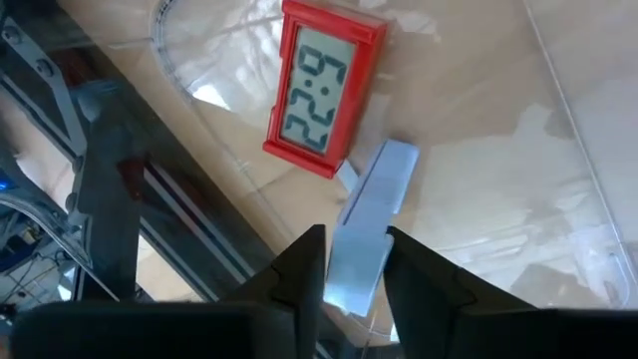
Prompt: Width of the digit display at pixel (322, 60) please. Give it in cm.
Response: I'd put it at 2.1 cm.

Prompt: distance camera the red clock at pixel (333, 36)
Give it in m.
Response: Around 0.113 m.

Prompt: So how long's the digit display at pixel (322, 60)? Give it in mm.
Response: Around 46 mm, longest side.

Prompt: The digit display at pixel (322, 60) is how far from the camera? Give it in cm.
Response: About 11.9 cm.

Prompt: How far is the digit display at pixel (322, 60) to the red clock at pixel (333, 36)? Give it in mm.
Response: Close to 9 mm.

